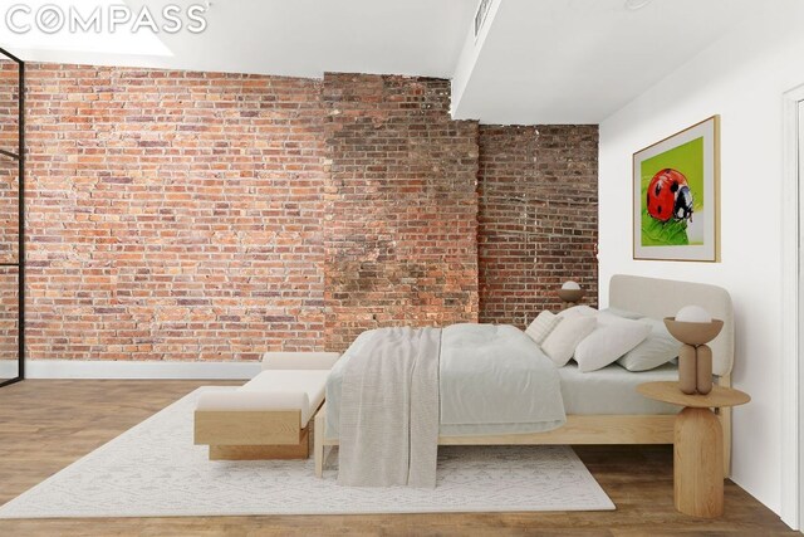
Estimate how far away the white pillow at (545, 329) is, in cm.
442.2
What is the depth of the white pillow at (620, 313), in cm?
462.7
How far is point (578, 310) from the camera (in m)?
4.484
